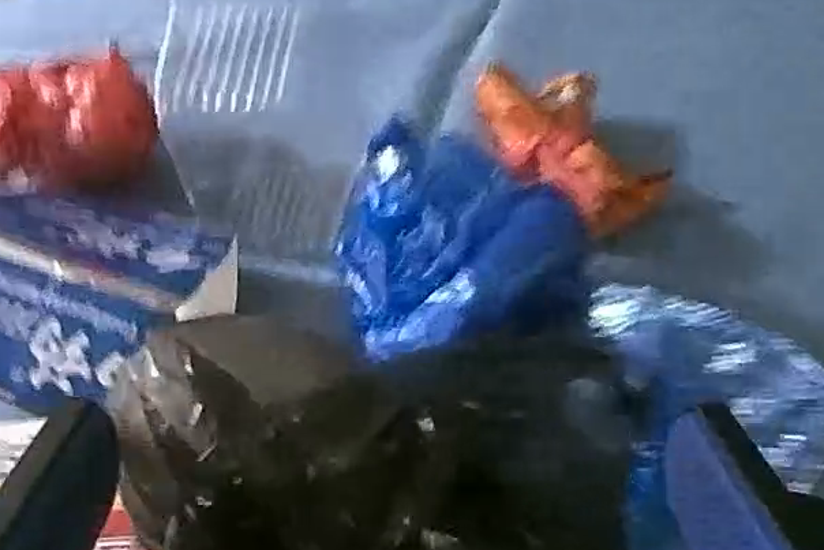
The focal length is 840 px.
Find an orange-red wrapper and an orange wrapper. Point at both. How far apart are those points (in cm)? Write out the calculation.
Orange-red wrapper: pixel (63, 124), depth ≈ 26.4 cm
Orange wrapper: pixel (540, 131), depth ≈ 27.0 cm
Difference in the image plane ≈ 15.6 cm
Depth difference = 27.0 - 26.4 = 0.6 cm
Distance = sqrt(difference in the image plane^2 + depth difference^2) = sqrt(15.6^2 + 0.6^2) = 15.6 cm
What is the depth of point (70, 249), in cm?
22.3
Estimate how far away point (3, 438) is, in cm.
17.1
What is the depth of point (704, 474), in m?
0.098
